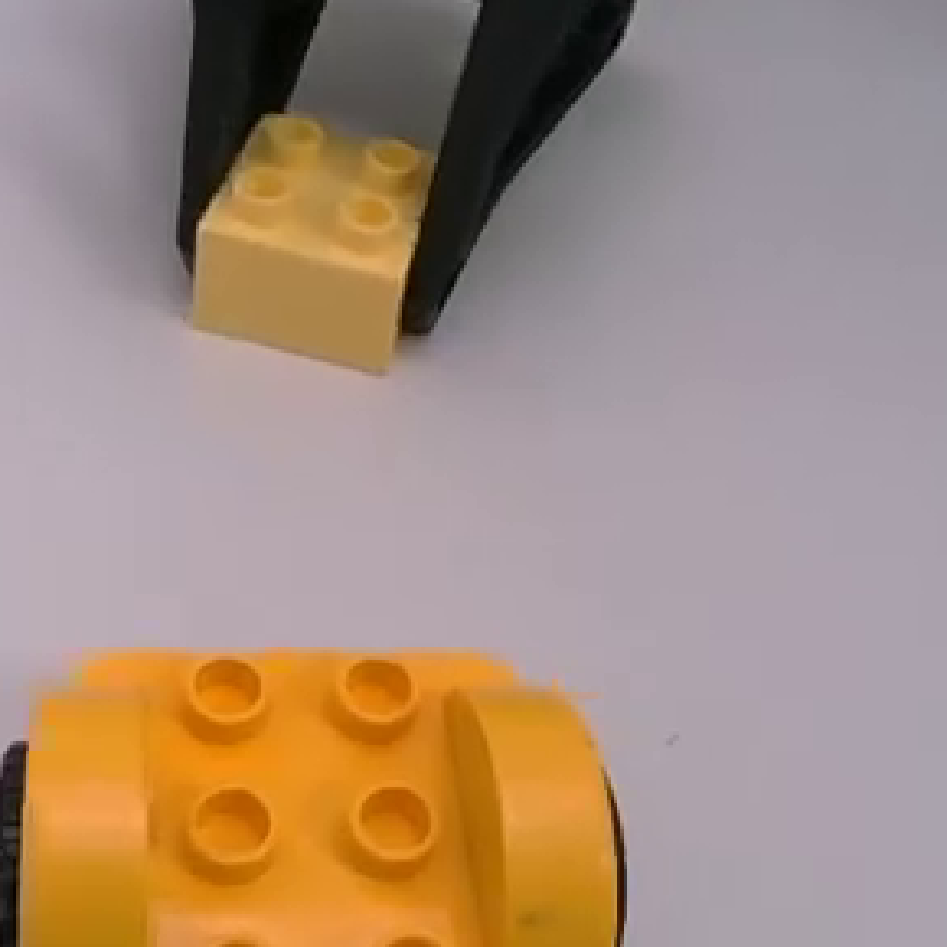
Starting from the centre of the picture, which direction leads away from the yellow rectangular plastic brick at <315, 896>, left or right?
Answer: Right
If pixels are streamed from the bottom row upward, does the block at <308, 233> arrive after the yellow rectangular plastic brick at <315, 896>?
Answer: Yes
